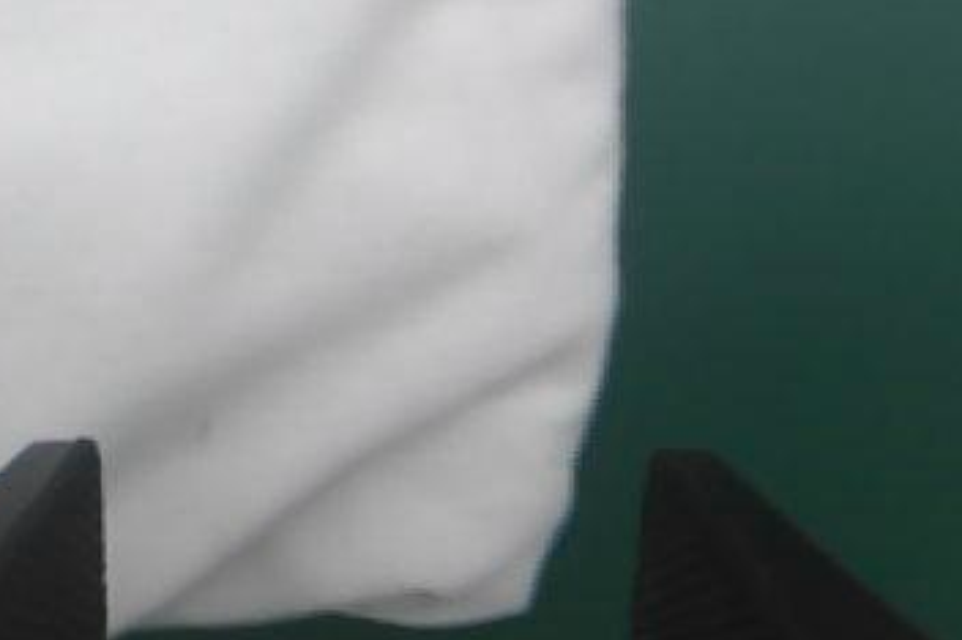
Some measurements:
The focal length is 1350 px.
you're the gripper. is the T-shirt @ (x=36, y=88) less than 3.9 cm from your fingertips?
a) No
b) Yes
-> a) No
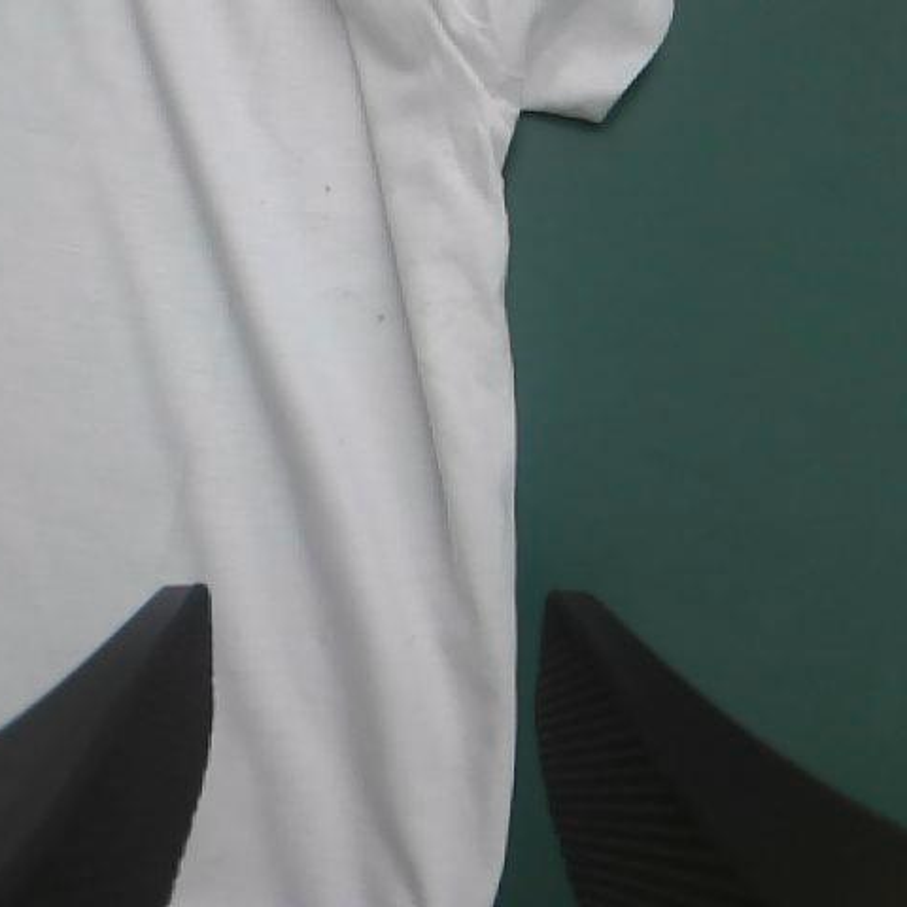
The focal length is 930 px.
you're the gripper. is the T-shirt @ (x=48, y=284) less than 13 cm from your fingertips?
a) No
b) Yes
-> a) No
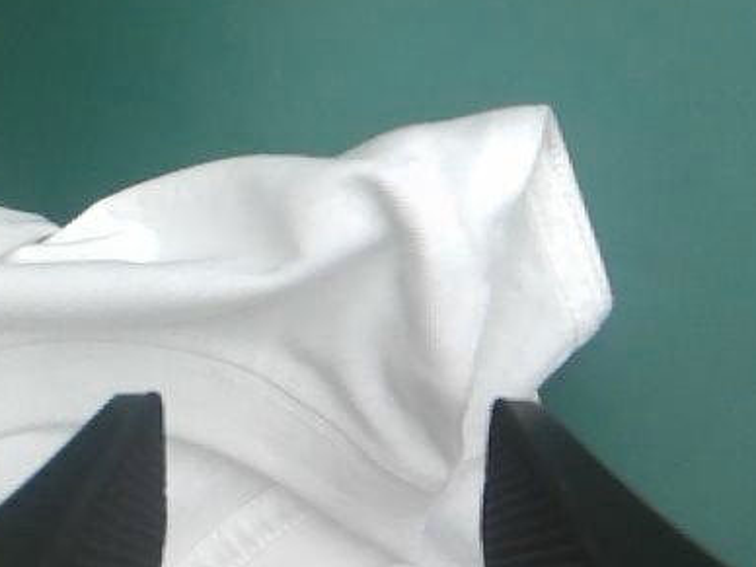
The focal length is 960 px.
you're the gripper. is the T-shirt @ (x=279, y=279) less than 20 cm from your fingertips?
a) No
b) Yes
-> b) Yes
